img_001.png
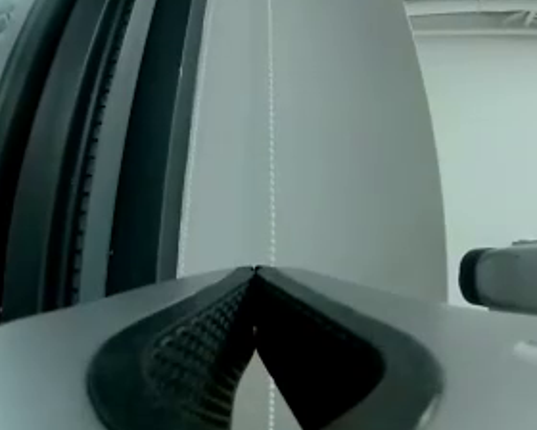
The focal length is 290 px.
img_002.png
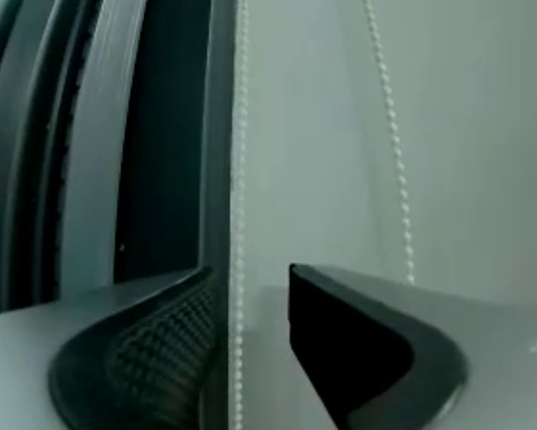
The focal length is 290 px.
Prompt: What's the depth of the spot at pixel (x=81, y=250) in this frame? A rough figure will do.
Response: It's about 11 centimetres away.

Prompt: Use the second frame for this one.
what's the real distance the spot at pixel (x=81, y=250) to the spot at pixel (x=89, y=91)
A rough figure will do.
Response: The distance is about 7 centimetres.

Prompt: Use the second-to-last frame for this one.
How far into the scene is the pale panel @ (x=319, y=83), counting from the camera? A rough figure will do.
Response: It's roughly 25 centimetres from the lens.

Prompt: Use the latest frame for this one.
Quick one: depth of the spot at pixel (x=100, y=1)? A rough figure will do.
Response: Somewhere near 10 centimetres.

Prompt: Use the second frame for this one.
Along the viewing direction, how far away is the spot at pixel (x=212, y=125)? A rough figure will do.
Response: 14 centimetres from the camera.

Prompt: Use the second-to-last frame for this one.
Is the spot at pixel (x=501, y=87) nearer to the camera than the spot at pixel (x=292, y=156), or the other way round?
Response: the spot at pixel (x=292, y=156)

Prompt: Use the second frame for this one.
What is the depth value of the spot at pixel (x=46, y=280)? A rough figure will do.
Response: That's 11 centimetres.

